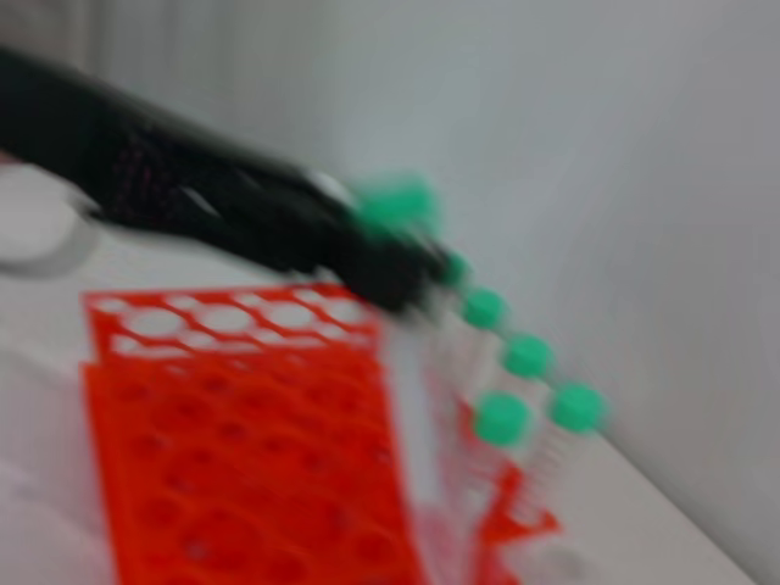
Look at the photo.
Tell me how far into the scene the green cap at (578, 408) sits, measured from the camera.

28.4cm

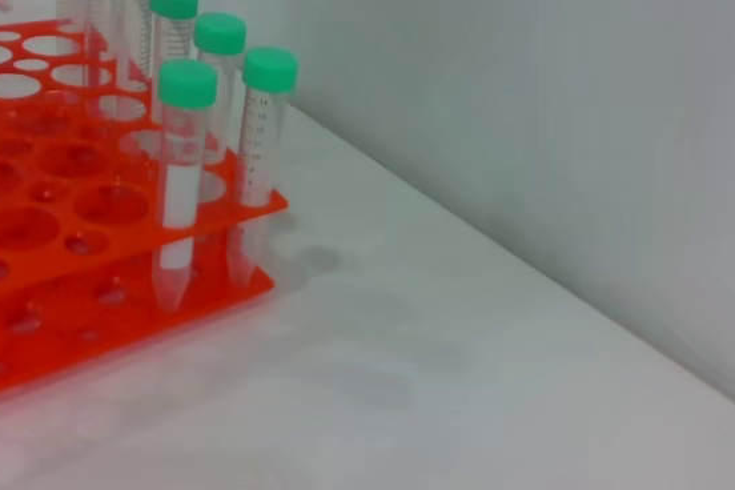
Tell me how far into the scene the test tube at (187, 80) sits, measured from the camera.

28.4cm

